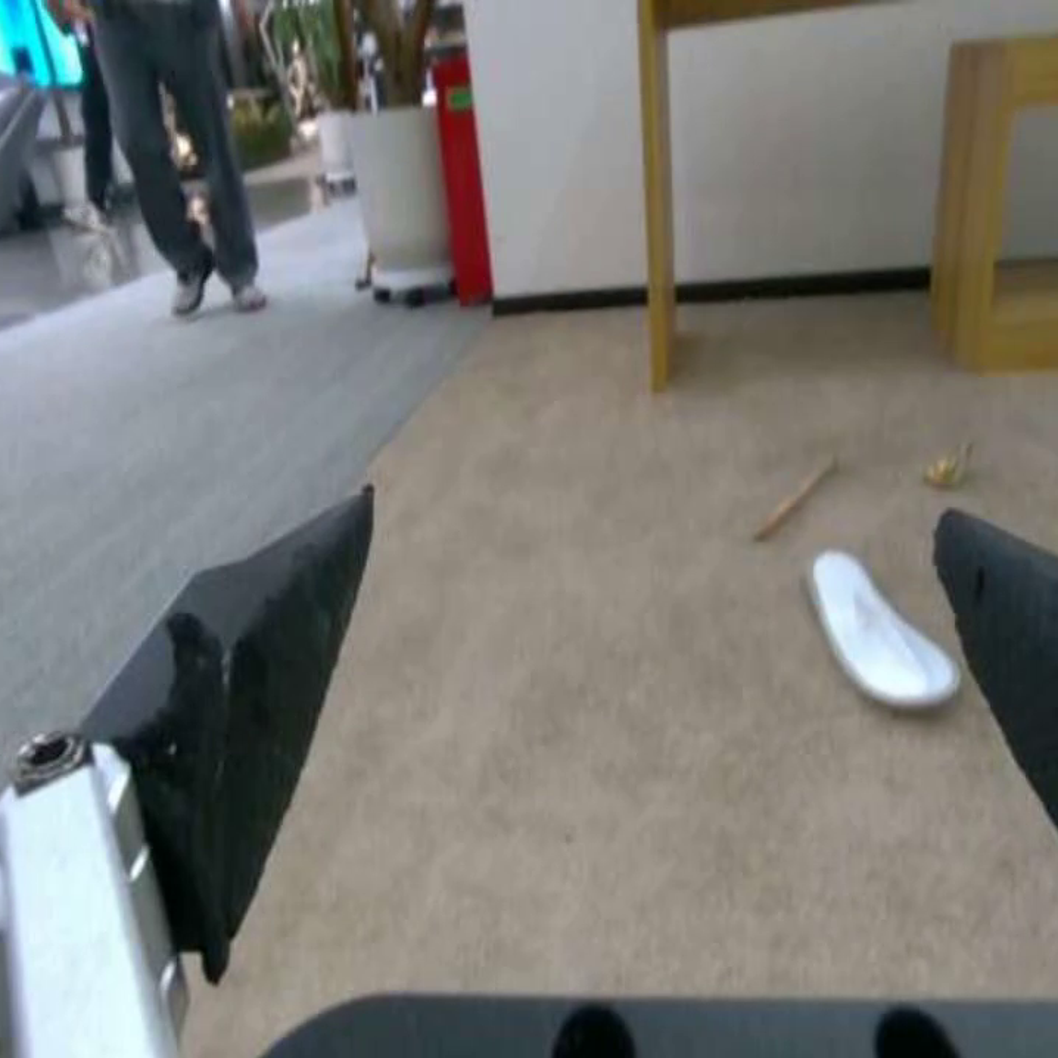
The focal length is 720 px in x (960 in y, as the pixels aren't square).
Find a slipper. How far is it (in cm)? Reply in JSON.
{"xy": [880, 647], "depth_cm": 79.8}
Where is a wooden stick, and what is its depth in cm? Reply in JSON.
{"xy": [796, 497], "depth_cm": 111.4}
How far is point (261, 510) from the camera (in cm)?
131.9
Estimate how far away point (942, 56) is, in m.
1.81
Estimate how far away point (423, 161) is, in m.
2.26
